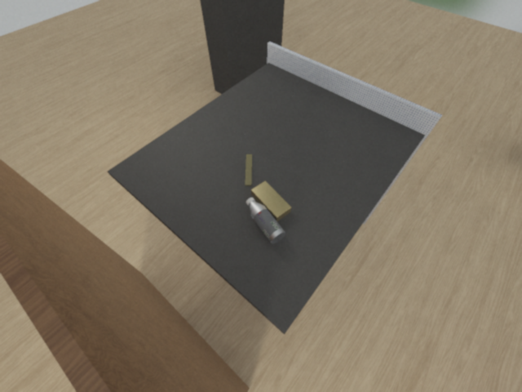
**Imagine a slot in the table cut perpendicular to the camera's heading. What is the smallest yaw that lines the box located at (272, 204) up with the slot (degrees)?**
52 degrees.

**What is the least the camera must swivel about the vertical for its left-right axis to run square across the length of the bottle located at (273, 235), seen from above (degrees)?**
34 degrees.

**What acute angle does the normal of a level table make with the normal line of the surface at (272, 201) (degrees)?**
0 degrees.

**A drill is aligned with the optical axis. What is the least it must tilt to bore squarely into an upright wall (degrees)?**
57 degrees.

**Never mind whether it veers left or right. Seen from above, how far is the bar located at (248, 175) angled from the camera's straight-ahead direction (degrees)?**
0 degrees.

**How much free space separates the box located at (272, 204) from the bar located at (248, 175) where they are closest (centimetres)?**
3.3 cm.

